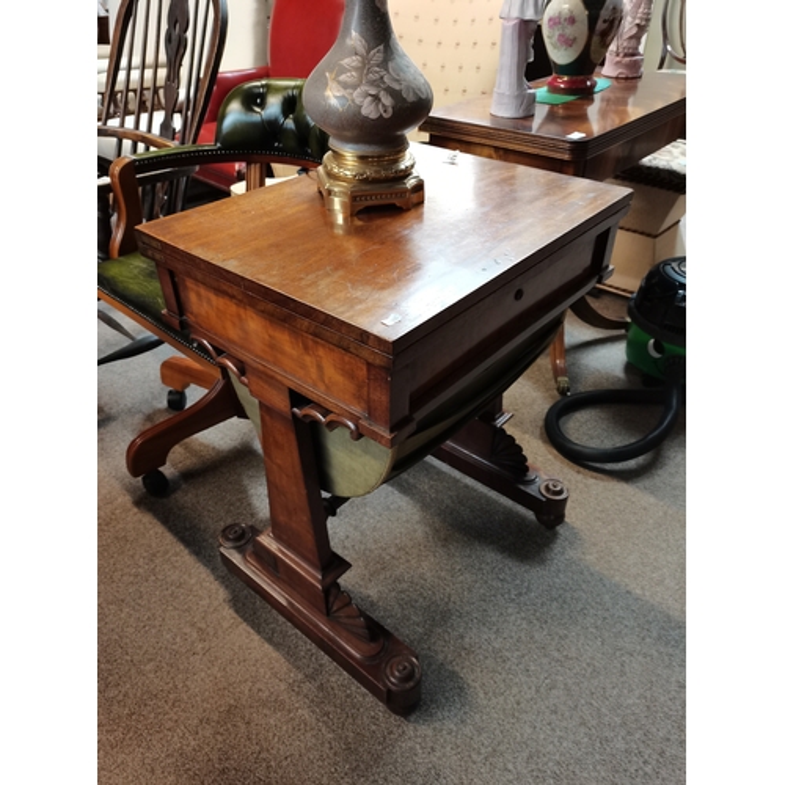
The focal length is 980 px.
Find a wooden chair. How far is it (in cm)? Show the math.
Location: (135, 277)
Endpoints: (132, 474), (251, 82)
Span in pixels = sqrt((251 - 132)^2 + (474 - 82)^2) = 410 px
Actual span: about 81.3 cm
Distance from the camera = focal length * actual span / span in pixels = 980 * 81.3 / 410 = 194.3 cm
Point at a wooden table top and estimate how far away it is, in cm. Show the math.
Location: (382, 244)
Endpoints: (146, 253), (627, 201)
Span in pixels = sqrt((627 - 146)^2 + (253 - 201)^2) = 484 px
Actual span: about 66.9 cm
Distance from the camera = focal length * actual span / span in pixels = 980 * 66.9 / 484 = 135.5 cm
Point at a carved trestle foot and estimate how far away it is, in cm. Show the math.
Location: (327, 617)
Endpoints: (225, 529), (419, 697)
Span in pixels = sqrt((419 - 225)^2 + (697 - 529)^2) = 257 px
Actual span: about 42.0 cm
Distance from the camera = focal length * actual span / span in pixels = 980 * 42.0 / 257 = 160.2 cm
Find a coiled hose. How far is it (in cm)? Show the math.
Location: (613, 397)
Endpoints: (550, 440), (682, 399)
Span in pixels = sqrt((682 - 550)^2 + (440 - 399)^2) = 138 px
Actual span: about 29.4 cm
Distance from the camera = focal length * actual span / span in pixels = 980 * 29.4 / 138 = 208.8 cm
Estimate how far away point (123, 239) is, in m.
1.891
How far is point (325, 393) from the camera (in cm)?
129.4
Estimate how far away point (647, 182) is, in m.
2.415
